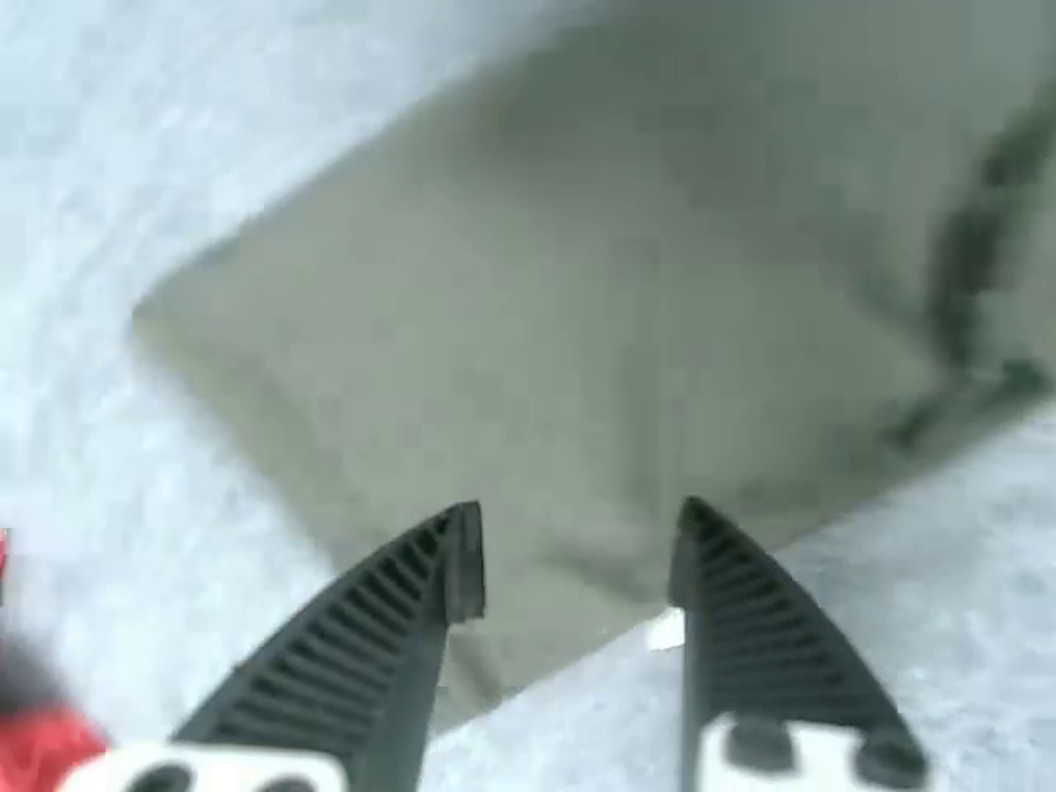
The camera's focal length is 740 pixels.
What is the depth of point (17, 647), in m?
0.246
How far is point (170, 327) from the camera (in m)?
0.212
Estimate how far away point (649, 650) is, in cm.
24.1
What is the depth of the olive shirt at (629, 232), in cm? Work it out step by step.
Actual size: about 16.0 cm
Edges: (528, 45), (796, 537)
Size in the image = sqrt((796 - 528)^2 + (537 - 45)^2) = 560 px
Distance from the camera = focal length * actual size / size in the image = 740 * 16.0 / 560 = 21.1 cm
